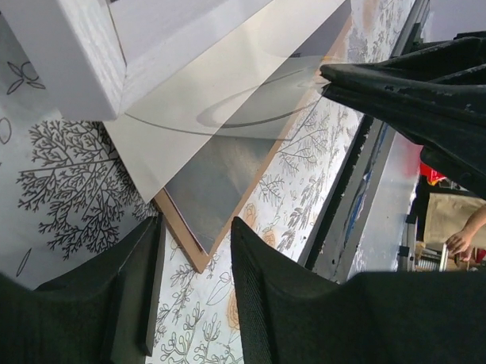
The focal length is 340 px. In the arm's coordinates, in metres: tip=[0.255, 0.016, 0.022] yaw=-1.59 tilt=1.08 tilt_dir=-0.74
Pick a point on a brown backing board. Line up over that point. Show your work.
Brown backing board: pixel (198, 256)
Going straight down, the gripper lands at: (170, 214)
Offset right in the picture ≈ 0.021 m
Offset up in the picture ≈ -0.028 m
Picture right, in the arm's axes = (cos(yaw), sin(yaw)) = (cos(-1.59), sin(-1.59)) = (-0.019, -1.000)
Picture up, in the arm's axes = (-sin(yaw), cos(yaw)) = (1.000, -0.019)
Move = offset right · picture right + offset up · picture up = 0.021 · (-0.019, -1.000) + (-0.028) · (1.000, -0.019) = (-0.028, -0.020) m
Target = tip + move = (0.255, 0.016) + (-0.028, -0.020) = (0.227, -0.004) m
Distance to move = √((-0.028)² + (-0.020)²) = 0.034 m
Lined up already (within 0.02 m)? 0.034 ≥ 0.02, so no
